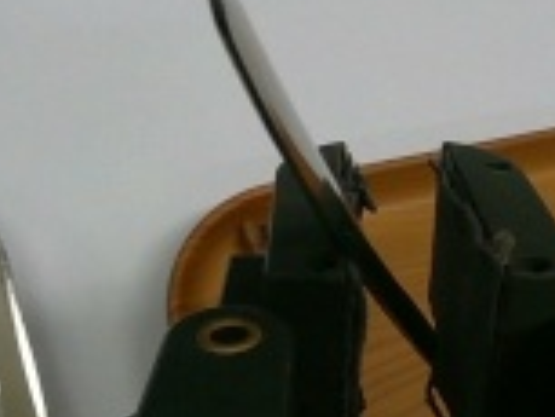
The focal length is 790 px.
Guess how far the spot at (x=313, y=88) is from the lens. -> It's roughly 23.8 centimetres from the lens.
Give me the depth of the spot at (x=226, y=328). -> Roughly 7.5 centimetres from the viewpoint.
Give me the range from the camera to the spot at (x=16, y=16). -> It's roughly 23.8 centimetres from the lens.
